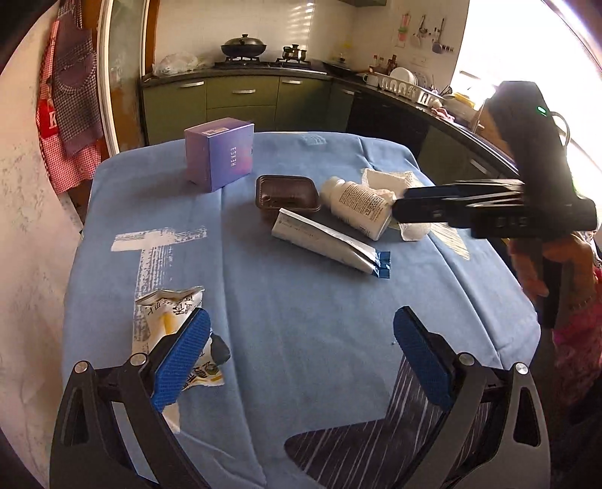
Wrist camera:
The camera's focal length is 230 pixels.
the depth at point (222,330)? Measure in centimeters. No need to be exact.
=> That's 17cm.
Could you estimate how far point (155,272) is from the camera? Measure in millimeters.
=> It's 188mm away.
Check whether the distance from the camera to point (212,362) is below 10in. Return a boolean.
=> true
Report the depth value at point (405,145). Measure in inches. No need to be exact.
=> Maybe 40in.
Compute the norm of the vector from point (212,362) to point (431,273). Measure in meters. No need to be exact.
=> Close to 0.24m.
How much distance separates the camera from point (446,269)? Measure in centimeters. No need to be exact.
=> I'd estimate 25cm.
